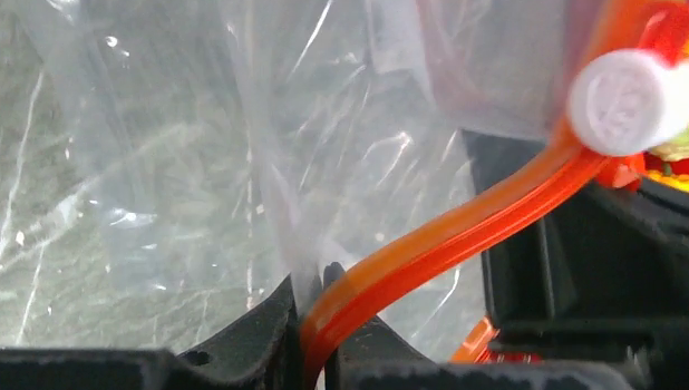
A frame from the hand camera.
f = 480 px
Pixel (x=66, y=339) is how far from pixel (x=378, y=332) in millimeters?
261 mm
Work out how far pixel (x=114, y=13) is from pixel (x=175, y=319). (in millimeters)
190 mm
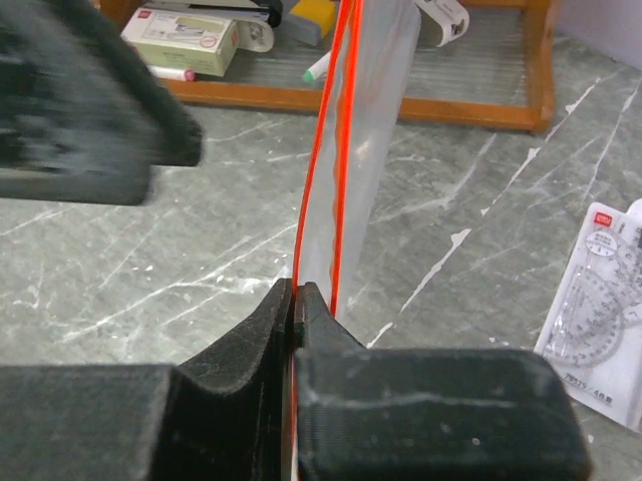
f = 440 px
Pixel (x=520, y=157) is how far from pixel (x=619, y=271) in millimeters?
132 mm
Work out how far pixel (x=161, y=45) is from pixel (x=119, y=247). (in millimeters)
208 mm
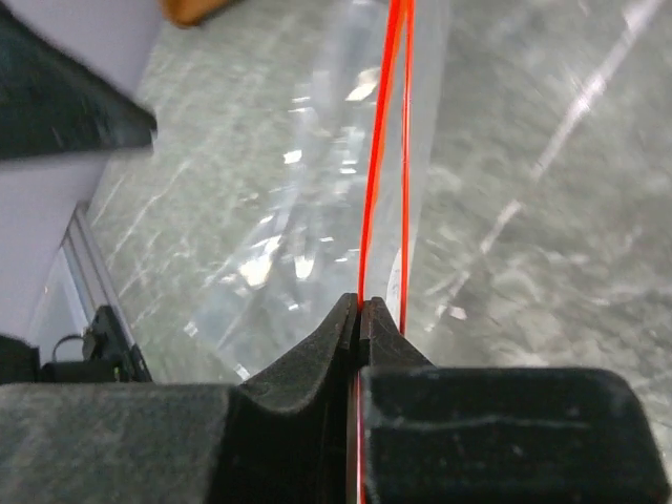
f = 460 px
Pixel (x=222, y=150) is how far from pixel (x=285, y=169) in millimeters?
95 mm
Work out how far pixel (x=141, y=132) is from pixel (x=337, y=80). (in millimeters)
177 mm
